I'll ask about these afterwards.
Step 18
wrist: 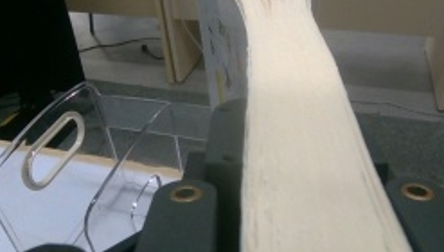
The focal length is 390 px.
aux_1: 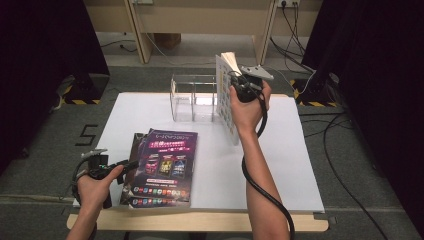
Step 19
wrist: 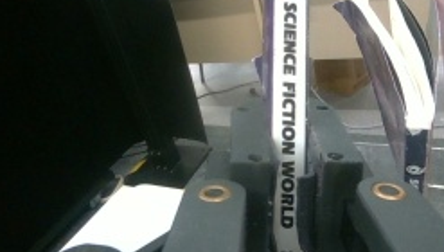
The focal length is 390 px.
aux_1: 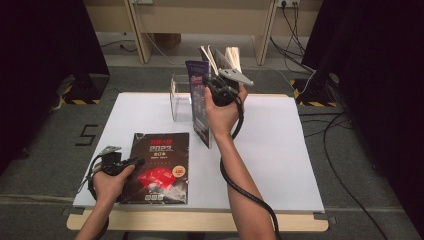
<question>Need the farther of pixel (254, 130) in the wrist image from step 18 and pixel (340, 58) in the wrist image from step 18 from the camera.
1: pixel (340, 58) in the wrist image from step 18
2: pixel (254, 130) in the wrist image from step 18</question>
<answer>1</answer>
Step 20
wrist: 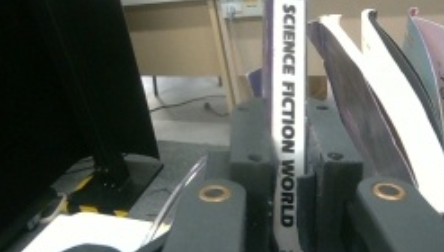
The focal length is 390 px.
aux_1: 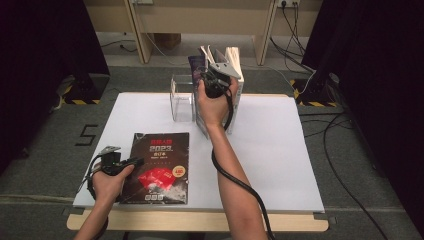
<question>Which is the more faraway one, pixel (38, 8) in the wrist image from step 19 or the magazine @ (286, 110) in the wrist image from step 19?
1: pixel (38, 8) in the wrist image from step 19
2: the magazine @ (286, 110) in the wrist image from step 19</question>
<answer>1</answer>
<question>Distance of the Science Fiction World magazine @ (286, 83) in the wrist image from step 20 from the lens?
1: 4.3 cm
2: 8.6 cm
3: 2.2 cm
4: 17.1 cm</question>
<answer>2</answer>
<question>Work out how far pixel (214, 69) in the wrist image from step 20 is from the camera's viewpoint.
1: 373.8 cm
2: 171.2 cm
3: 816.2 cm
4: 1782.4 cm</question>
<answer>2</answer>
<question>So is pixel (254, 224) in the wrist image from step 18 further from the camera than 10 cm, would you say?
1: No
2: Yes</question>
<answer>1</answer>
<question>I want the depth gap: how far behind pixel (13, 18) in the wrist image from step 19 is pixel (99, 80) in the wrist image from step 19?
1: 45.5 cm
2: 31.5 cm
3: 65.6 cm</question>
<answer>2</answer>
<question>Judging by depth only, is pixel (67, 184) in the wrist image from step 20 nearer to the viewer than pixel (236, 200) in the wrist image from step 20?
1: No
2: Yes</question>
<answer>1</answer>
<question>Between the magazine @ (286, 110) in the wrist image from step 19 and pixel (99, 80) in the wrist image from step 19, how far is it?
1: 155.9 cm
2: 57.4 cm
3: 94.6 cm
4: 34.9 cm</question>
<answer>1</answer>
